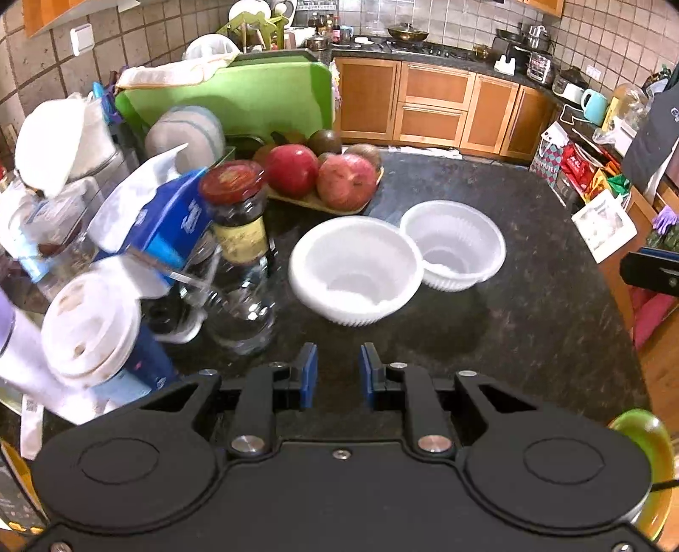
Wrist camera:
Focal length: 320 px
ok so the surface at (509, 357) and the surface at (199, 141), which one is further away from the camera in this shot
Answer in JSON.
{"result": "surface at (199, 141)"}
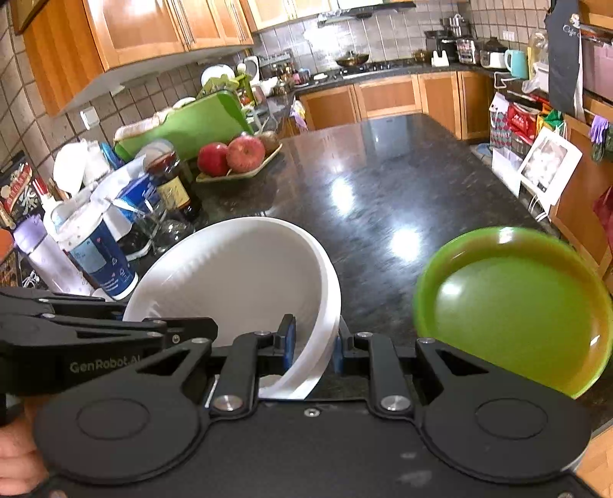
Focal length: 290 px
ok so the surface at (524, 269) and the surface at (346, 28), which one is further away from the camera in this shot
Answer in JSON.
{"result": "surface at (346, 28)"}
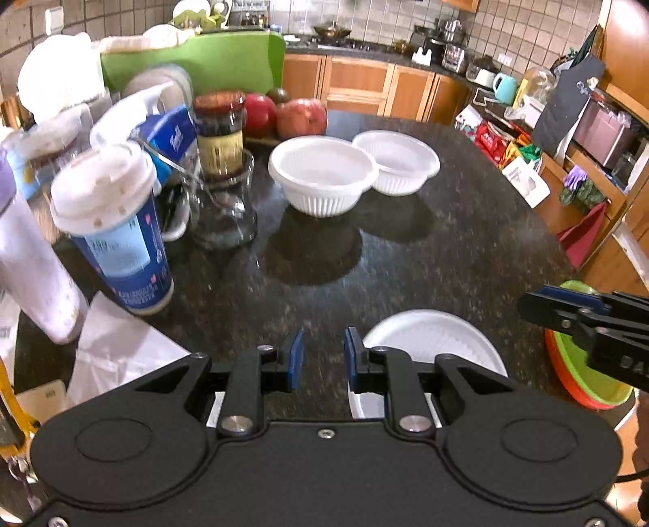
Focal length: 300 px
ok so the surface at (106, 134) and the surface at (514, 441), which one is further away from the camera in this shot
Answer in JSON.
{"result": "surface at (106, 134)"}
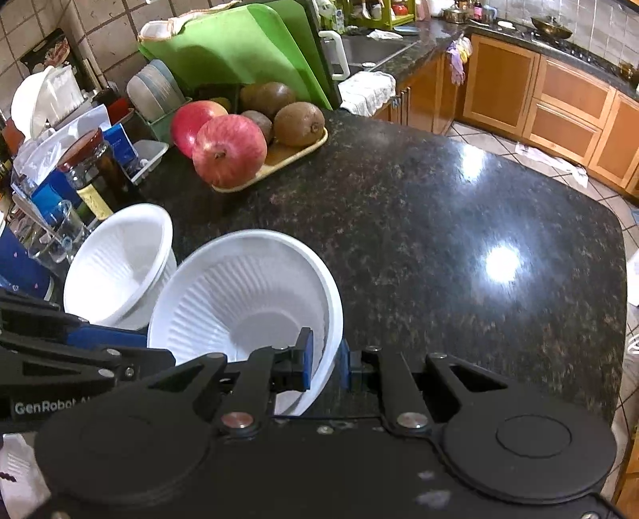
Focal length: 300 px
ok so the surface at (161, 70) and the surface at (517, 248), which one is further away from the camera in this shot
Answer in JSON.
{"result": "surface at (161, 70)"}
